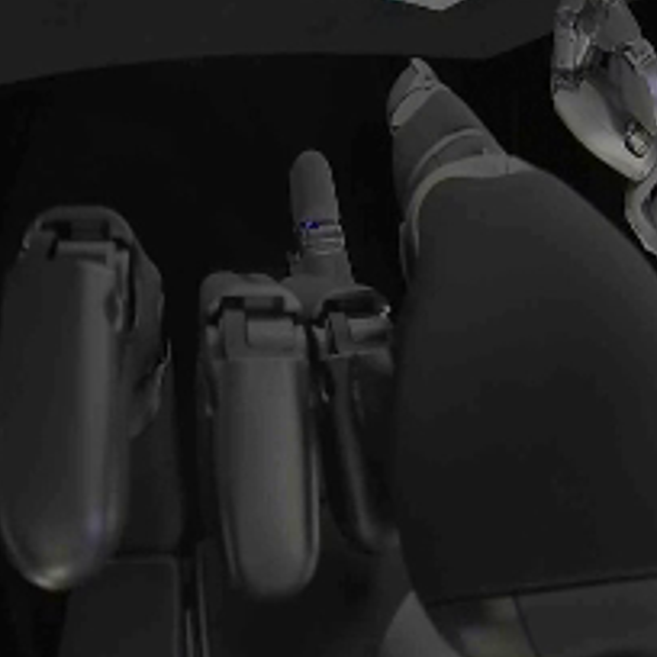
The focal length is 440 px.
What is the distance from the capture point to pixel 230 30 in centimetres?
30.7

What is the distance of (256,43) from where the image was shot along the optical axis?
35.2cm

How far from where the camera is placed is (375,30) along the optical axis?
42.2 cm

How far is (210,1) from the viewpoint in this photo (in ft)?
0.82
